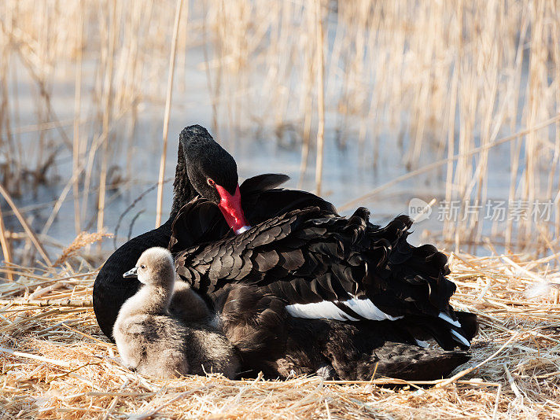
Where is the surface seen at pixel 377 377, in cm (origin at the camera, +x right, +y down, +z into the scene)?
(32, 55, 455)

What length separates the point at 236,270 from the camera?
15.3ft

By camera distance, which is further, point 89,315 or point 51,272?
point 51,272

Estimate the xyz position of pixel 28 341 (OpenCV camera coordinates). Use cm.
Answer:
(-101, 53, 551)

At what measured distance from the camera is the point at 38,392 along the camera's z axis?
4638 millimetres

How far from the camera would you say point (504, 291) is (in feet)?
22.1

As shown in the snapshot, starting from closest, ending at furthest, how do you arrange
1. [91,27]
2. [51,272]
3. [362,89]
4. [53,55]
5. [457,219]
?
[51,272]
[457,219]
[53,55]
[362,89]
[91,27]

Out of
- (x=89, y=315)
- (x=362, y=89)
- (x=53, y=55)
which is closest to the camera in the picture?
(x=89, y=315)

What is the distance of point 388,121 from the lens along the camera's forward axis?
1471cm

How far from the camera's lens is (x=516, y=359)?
5.12m

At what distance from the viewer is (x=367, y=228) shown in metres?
4.78

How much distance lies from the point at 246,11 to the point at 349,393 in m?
9.26

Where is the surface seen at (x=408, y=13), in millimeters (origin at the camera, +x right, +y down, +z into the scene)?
(1286, -1962, 13777)

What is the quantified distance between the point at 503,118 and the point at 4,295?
5.63m

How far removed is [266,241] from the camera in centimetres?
459

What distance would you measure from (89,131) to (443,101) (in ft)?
13.0

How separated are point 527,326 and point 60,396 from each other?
2266 millimetres

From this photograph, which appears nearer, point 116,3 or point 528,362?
point 528,362

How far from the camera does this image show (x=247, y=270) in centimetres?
462

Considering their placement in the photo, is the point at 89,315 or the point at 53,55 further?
the point at 53,55

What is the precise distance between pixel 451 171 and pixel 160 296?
17.9ft

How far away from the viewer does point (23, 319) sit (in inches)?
227

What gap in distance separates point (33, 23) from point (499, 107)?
198 inches
